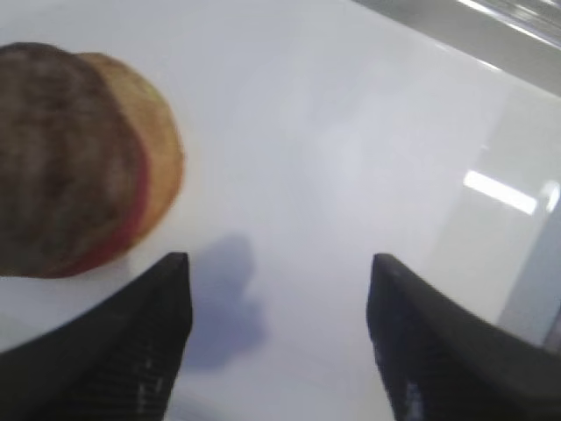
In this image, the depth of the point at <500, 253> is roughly 0.21 meters.
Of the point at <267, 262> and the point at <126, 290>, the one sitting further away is the point at <267, 262>.
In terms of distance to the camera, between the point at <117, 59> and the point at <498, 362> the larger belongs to the point at <117, 59>.
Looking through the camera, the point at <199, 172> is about 0.20 meters away.
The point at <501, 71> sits 0.21 meters from the camera.
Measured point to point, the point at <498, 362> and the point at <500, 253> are 0.16 meters apart.
